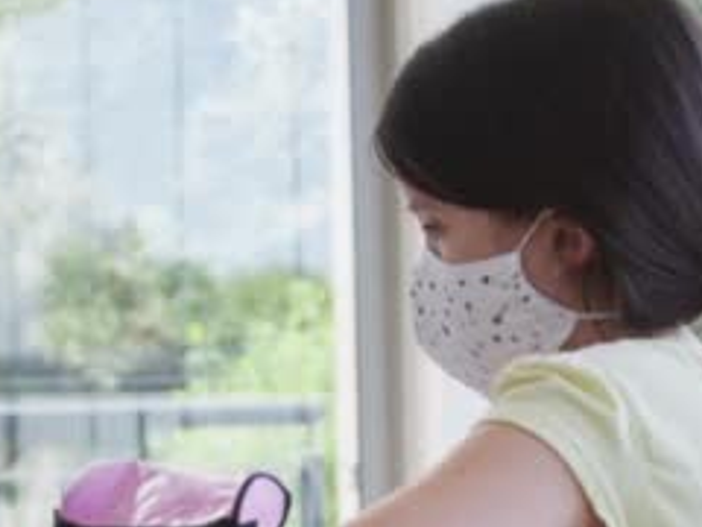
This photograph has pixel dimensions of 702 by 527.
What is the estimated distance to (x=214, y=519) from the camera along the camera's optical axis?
4.93ft

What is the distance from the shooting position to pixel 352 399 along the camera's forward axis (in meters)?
3.31

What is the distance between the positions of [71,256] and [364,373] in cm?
63

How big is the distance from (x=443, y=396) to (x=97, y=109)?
86cm

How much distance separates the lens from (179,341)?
3.23 metres

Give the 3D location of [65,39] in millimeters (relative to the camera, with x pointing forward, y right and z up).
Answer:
(3140, -544, 427)

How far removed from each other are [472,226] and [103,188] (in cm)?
215

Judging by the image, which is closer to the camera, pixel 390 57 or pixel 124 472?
pixel 124 472

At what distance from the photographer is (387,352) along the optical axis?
3317 mm

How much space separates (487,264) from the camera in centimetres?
111

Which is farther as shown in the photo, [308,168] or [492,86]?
[308,168]

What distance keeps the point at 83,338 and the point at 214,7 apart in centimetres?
72

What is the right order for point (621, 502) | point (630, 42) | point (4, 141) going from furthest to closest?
point (4, 141)
point (630, 42)
point (621, 502)

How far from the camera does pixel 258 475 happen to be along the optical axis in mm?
1528

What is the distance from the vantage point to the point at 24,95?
3089mm

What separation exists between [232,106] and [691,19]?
2.31 m

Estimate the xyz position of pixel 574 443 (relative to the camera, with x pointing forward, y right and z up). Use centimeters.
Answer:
(84, 11, -9)

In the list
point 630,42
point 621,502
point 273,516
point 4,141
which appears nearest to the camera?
point 621,502

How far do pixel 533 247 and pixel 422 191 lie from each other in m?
0.08

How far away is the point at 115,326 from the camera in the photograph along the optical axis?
317cm

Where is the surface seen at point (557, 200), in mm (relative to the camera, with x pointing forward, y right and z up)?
(1028, 125, 38)

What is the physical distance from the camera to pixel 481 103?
1031 millimetres

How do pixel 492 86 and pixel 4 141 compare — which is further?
pixel 4 141
